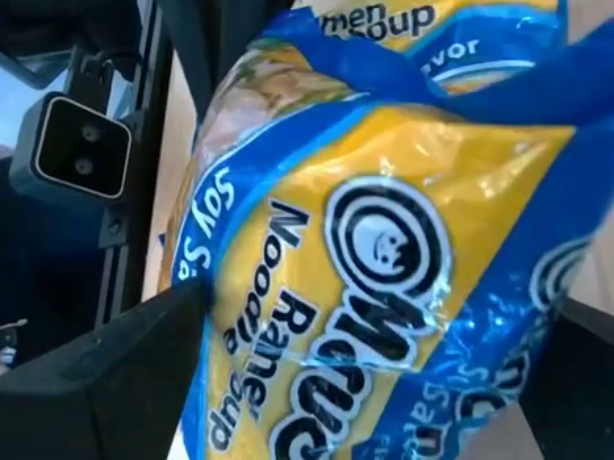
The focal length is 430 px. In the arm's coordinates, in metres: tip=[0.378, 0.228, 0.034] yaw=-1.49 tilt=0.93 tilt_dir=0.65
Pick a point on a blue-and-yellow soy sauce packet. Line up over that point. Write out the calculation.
Blue-and-yellow soy sauce packet: pixel (393, 251)
Where the gripper would land: (339, 296)
Error right in the image ≈ 0.027 m
Error up in the image ≈ 0.000 m
Image right, in the arm's axes = (cos(yaw), sin(yaw)) = (cos(-1.49), sin(-1.49)) = (0.081, -0.997)
Image up, in the arm's axes = (-sin(yaw), cos(yaw)) = (0.997, 0.081)
Move = error right × image right + error up × image up = 0.027 × (0.081, -0.997) + 0.000 × (0.997, 0.081) = (0.002, -0.027) m
Target = tip + move = (0.378, 0.228) + (0.002, -0.027) = (0.380, 0.201) m
Distance to move = √(0.002² + (-0.027)²) = 0.027 m
Already lined up (within 0.02 m)? 0.027 ≥ 0.02, so no
